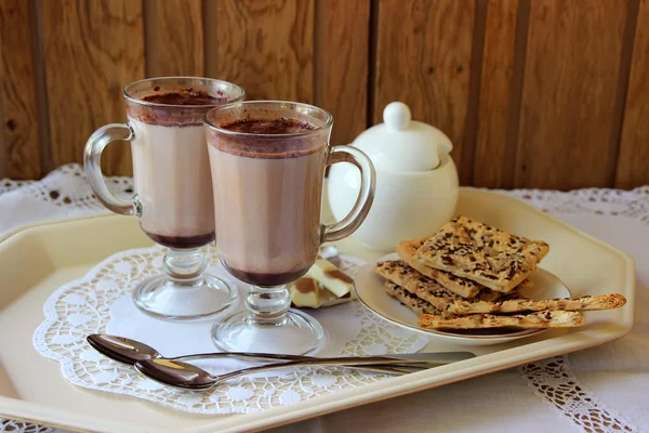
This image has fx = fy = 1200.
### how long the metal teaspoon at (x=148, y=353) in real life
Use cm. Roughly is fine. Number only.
20

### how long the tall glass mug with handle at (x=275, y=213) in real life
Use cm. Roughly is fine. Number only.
15

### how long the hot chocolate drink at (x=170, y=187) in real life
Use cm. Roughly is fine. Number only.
15

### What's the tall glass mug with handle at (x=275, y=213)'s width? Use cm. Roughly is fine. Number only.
9

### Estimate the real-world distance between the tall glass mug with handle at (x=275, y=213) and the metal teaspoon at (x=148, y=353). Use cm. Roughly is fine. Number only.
11

